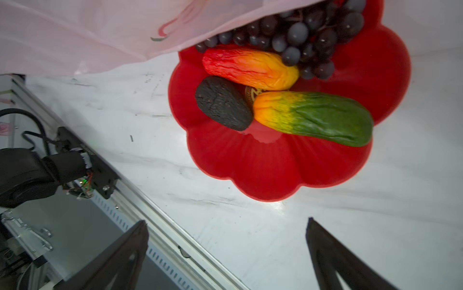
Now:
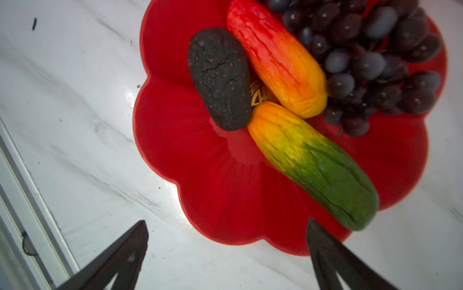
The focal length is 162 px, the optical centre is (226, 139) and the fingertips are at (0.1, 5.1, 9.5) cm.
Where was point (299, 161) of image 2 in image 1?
[292, 122]
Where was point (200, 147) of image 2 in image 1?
[236, 149]
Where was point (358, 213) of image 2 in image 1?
[353, 132]
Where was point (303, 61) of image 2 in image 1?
[258, 60]
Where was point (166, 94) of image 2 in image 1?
[200, 132]
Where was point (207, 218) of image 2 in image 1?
[260, 190]
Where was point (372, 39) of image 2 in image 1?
[289, 16]
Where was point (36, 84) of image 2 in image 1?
[146, 166]
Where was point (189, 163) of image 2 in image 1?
[233, 162]
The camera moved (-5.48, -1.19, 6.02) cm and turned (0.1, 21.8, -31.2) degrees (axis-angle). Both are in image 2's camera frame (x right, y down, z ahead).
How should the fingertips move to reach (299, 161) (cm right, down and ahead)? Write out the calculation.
In image 1: (292, 122)
Lens distortion: small
Corrected for the turn = (292, 122) rotated by (-0.1, -21.8, 31.2) degrees = (229, 142)
Parallax in x = 229 − 299 = -70 px
Pixels from centre = 229 − 226 = 3 px
Depth = (focal length × move right − pixels from centre × move ahead) / parallax = (162 × (-5.48) − 3 × 6.02) / (-70) = (-887.76 − 18.06) / (-70) = -905.82 / (-70) = 12.9 cm
Right of the camera ≈ 5.8 cm
Down from the camera ≈ 1.6 cm
From the fingertips = (right, down, depth) − fingertips = (5.8, 1.6, 12.9) − (0.1, 5.1, 9.5) = (5.7, -3.5, 3.4) cm
If I closed now, would that point be between the fingertips? no
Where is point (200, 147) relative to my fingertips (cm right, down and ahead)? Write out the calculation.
In image 1: (236, 149)
Lens distortion: small
Corrected for the turn = (236, 149) rotated by (-0.1, -21.8, 31.2) degrees = (168, 137)
Parallax in x = 168 − 200 = -32 px
Pixels from centre = 168 − 226 = -58 px
Depth = (focal length × move right − pixels from centre × move ahead) / parallax = (162 × (-5.48) − (-58) × 6.02) / (-32) = (-887.76 − (-349.16)) / (-32) = -538.6 / (-32) = 16.8 cm
Right of the camera = (x − centre x) × depth / focal length = (200 − 226) × 16.8 / 162 = -2.7 cm
Down from the camera = (y − centre y) × depth / focal length = (147 − 139) × 16.8 / 162 = 0.8 cm
From the fingertips = (right, down, depth) − fingertips = (-2.7, 0.8, 16.8) − (0.1, 5.1, 9.5) = (-2.8, -4.3, 7.3) cm
If I closed now, would that point be between the fingertips? no
